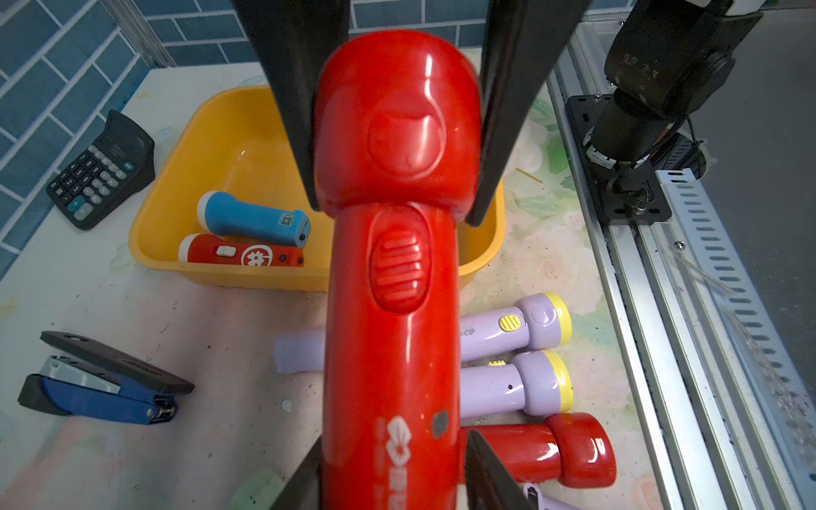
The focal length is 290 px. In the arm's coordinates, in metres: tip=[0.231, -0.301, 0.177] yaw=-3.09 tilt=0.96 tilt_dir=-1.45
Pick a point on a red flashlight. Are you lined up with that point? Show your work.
Red flashlight: at (393, 309)
Where the gripper would land if lowered straight down: (399, 435)
Offset right in the image ≈ 0.003 m
Offset up in the image ≈ 0.023 m
Image right, in the arm's axes = (cos(yaw), sin(yaw)) = (cos(-3.09), sin(-3.09)) = (-0.999, -0.052)
Image up, in the arm's axes = (-sin(yaw), cos(yaw)) = (0.052, -0.999)
Move = offset right × image right + offset up × image up = 0.003 × (-0.999, -0.052) + 0.023 × (0.052, -0.999) = (-0.002, -0.023) m
Target = tip + move = (0.231, -0.301) + (-0.002, -0.023) = (0.229, -0.324) m
Distance to move = √((-0.002)² + (-0.023)²) = 0.023 m
Lined up (within 0.02 m)? 0.023 ≥ 0.02, so no
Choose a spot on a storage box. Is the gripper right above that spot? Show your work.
Storage box: at (168, 177)
Where the gripper would land if lowered straight down: (399, 435)
Offset right in the image ≈ -0.253 m
Offset up in the image ≈ 0.226 m
Image right, in the arm's axes = (cos(yaw), sin(yaw)) = (cos(-3.09), sin(-3.09)) = (-0.999, -0.052)
Image up, in the arm's axes = (-sin(yaw), cos(yaw)) = (0.052, -0.999)
Move = offset right × image right + offset up × image up = -0.253 × (-0.999, -0.052) + 0.226 × (0.052, -0.999) = (0.264, -0.213) m
Target = tip + move = (0.231, -0.301) + (0.264, -0.213) = (0.495, -0.514) m
Distance to move = √(0.264² + (-0.213)²) = 0.339 m
Lined up (within 0.02 m)? 0.339 ≥ 0.02, so no
